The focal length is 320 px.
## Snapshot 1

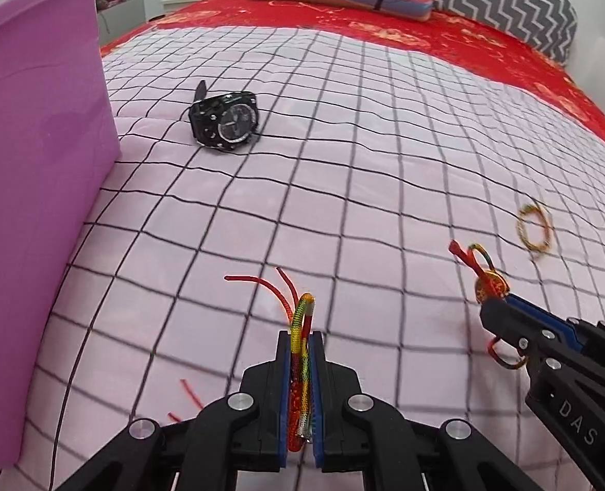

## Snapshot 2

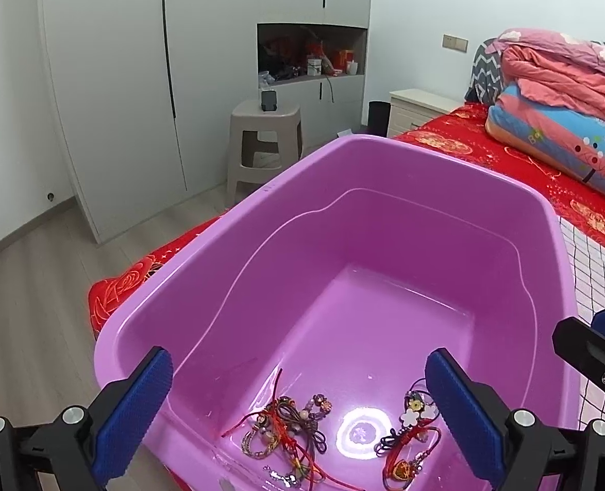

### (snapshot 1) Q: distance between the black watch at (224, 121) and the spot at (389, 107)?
roughly 21 centimetres

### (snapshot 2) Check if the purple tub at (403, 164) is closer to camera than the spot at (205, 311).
no

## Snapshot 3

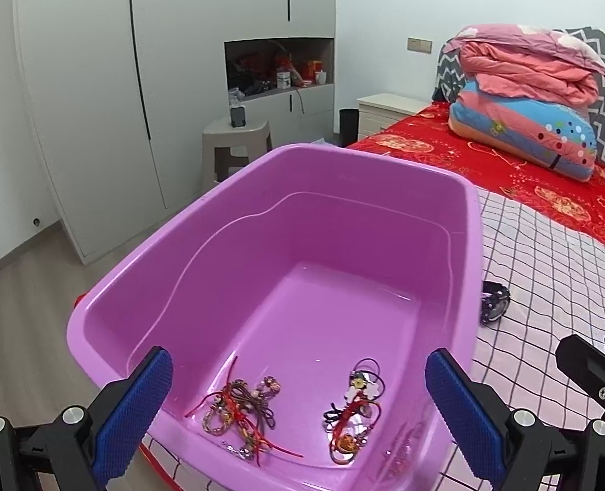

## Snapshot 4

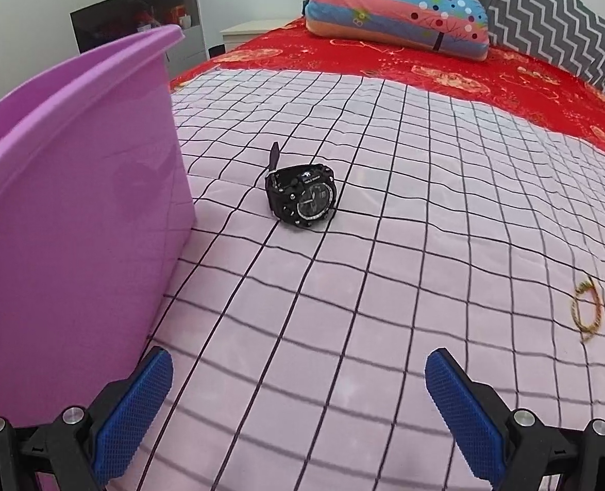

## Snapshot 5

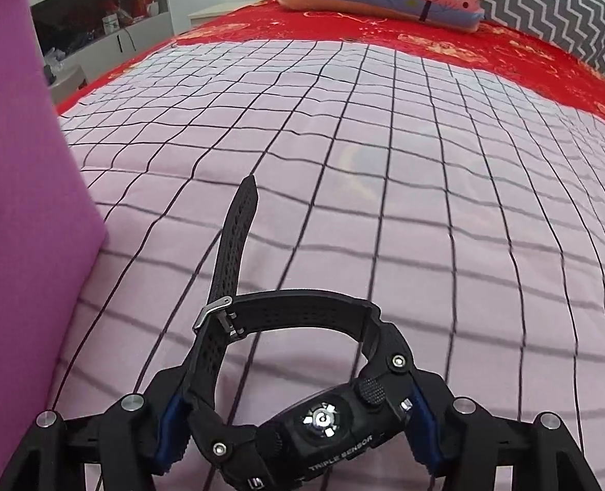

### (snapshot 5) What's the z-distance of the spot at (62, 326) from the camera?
roughly 13 centimetres

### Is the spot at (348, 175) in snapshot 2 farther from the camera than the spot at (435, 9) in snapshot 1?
no

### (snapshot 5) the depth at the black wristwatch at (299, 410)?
roughly 7 centimetres

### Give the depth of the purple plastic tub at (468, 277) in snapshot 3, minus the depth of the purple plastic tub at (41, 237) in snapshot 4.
9 centimetres

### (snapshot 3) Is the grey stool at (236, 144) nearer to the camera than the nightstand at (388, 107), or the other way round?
the grey stool

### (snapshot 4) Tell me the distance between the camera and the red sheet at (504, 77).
roughly 77 centimetres

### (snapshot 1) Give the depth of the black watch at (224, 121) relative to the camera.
roughly 26 centimetres

